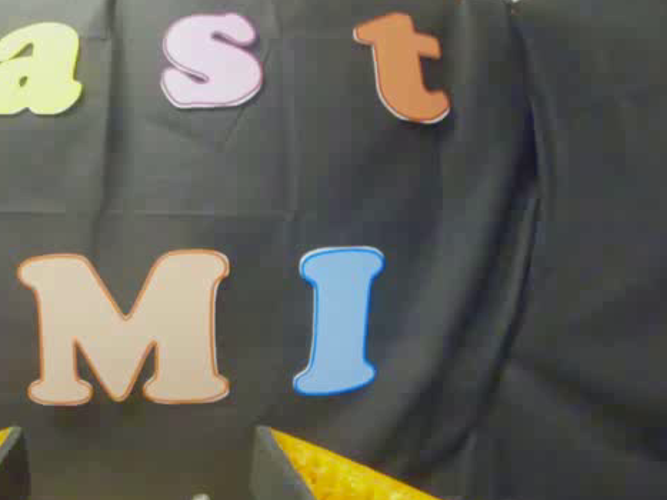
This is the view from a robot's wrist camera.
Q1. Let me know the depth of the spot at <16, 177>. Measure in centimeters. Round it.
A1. 66 cm

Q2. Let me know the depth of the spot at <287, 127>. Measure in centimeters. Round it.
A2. 82 cm

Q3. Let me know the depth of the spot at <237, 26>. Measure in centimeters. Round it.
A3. 82 cm

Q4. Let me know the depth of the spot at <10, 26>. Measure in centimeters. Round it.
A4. 68 cm

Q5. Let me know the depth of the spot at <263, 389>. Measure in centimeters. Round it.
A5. 78 cm

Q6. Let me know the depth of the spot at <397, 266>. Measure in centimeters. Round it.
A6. 86 cm

